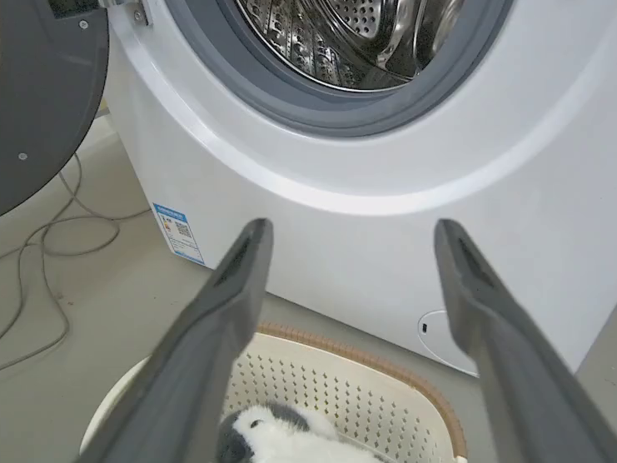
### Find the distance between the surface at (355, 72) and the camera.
71.6 centimetres

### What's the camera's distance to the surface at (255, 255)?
9.7 centimetres

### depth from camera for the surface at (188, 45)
43.0 centimetres

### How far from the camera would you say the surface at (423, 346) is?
50.7 centimetres

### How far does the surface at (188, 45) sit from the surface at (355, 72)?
36.6 centimetres

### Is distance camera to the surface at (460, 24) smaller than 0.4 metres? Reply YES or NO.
YES

